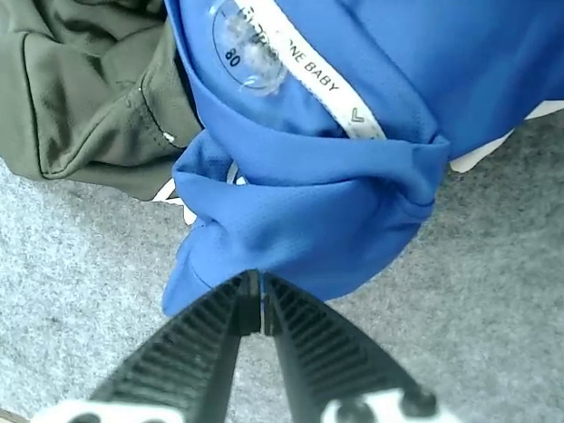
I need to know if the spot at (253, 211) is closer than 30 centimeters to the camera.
yes
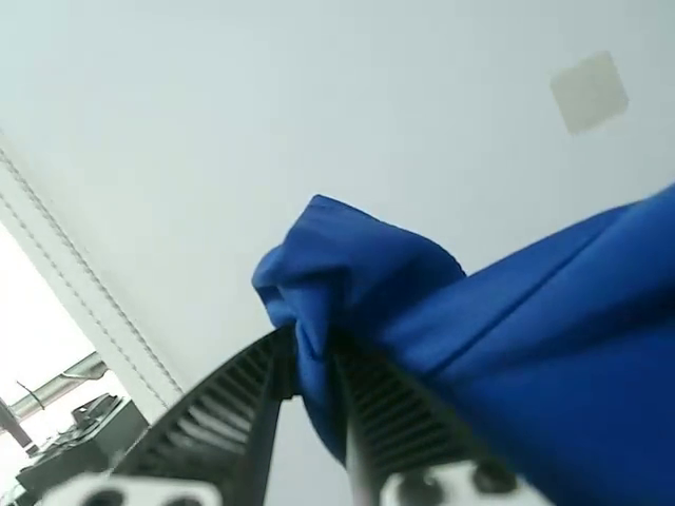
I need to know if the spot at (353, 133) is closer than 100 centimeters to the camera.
yes
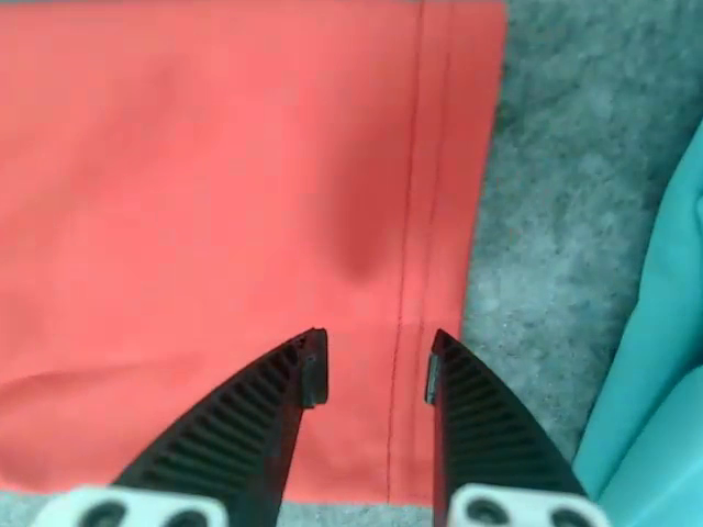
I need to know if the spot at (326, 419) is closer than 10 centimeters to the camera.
no
